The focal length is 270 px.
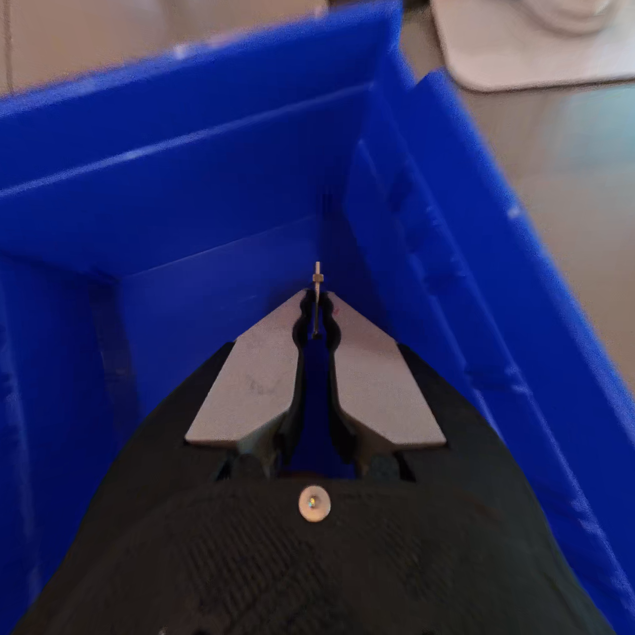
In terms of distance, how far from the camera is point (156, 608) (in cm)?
3.8

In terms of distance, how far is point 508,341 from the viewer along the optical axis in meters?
0.095

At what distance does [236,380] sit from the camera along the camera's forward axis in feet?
0.264

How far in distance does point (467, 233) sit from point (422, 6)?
28.1cm

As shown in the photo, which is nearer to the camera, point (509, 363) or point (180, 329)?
point (509, 363)

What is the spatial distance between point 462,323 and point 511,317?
0.024 meters

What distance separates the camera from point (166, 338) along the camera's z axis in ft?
0.569

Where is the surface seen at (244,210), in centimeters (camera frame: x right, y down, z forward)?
(-4.5, -6.6, 16.3)

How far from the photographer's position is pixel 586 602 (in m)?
0.042

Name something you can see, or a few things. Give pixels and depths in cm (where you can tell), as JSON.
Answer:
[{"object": "blue bin", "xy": [206, 178], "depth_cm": 13.3}, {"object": "slim metal bolt", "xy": [317, 309]}, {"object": "small nut", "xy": [317, 277], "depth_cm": 14.4}]

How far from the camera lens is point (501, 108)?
0.697 ft

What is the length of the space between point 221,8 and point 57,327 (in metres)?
0.294

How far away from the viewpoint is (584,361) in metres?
0.074

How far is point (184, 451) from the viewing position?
0.203 ft

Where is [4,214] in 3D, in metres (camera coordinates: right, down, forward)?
(-0.133, -0.044, 0.113)

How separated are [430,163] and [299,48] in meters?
0.064

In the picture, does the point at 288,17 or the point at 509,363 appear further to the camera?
the point at 288,17

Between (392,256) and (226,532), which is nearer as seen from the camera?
(226,532)
